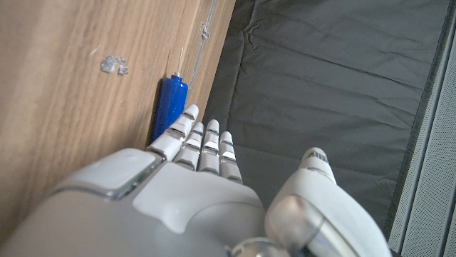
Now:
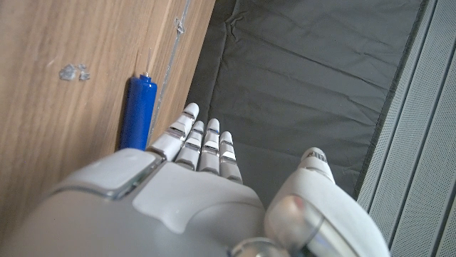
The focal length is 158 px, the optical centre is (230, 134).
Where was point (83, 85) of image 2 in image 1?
[120, 80]
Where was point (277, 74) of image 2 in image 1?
[297, 79]
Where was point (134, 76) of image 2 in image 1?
[165, 77]
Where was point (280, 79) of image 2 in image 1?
[300, 84]
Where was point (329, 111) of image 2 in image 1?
[356, 114]
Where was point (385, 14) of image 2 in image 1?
[411, 11]
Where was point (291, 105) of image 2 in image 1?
[313, 110]
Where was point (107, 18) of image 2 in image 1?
[146, 12]
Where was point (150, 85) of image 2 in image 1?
[182, 85]
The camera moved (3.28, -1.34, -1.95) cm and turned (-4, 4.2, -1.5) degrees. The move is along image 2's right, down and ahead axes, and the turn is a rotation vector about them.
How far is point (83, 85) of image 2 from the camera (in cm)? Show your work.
In image 1: (120, 80)
Lens distortion: small
Without the rotation = (120, 80) rotated by (4, -4.2, 1.5) degrees = (100, 61)
Disparity in y = 61 − 85 = -24 px
Pixels from centre = 61 − 134 = -73 px
Depth = (focal length × move down − pixels from centre × move ahead) ÷ disparity = (158 × (-1.34) − (-73) × (-1.95)) ÷ (-24) = (-211.72 − 142.35) ÷ (-24) = -354.07 ÷ (-24) = 14.8 cm
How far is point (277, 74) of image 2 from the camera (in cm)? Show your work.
In image 1: (297, 79)
Lens distortion: small, but non-square pixels can throw off triangulation
Depth by eye ≈ 63.9 cm
